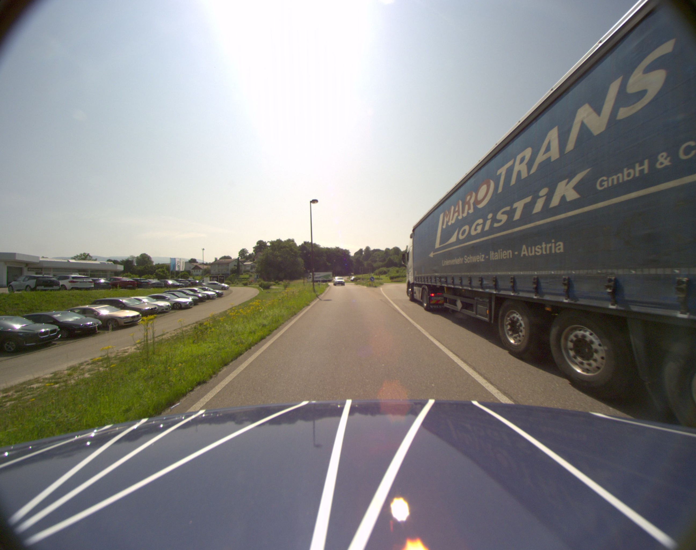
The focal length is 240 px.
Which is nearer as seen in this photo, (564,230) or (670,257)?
(670,257)

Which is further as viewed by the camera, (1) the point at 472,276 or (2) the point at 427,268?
(2) the point at 427,268

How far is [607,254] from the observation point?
2.54 m

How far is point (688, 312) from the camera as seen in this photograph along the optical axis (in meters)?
1.91

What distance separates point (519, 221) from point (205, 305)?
99.9ft

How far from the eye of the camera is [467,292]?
5.94 m

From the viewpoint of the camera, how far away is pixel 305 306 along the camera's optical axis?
13.0 m

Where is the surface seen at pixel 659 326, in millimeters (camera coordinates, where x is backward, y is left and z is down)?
(-2118, -2687, 424)

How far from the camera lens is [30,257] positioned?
39538 millimetres

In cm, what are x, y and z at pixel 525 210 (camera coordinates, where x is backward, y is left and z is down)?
(-381, -275, -105)

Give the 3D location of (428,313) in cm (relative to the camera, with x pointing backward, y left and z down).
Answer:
(-1029, -334, 148)

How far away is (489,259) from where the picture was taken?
4.91 meters

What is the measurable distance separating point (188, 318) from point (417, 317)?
1944 cm

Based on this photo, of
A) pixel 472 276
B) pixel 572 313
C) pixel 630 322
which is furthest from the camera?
pixel 472 276

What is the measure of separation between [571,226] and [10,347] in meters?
21.9

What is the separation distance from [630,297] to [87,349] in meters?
19.4

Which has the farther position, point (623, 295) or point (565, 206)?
point (565, 206)

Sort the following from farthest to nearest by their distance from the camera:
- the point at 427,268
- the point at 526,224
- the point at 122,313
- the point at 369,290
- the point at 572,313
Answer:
the point at 369,290, the point at 122,313, the point at 427,268, the point at 526,224, the point at 572,313

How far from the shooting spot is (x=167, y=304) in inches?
906

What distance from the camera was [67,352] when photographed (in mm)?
12202

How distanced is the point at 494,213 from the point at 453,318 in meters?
5.19

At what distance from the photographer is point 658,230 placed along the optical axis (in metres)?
2.12

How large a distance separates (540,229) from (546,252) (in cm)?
36
